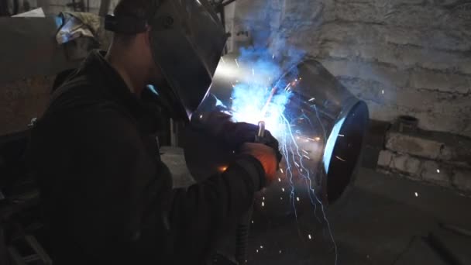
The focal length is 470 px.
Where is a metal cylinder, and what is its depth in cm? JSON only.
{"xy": [298, 131], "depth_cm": 161.5}
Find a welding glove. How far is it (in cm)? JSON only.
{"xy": [234, 131], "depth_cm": 154.8}
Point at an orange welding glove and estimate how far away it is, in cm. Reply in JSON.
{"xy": [263, 158], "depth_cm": 136.7}
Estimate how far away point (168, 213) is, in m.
1.189
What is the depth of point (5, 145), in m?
2.108
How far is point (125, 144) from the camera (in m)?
1.143
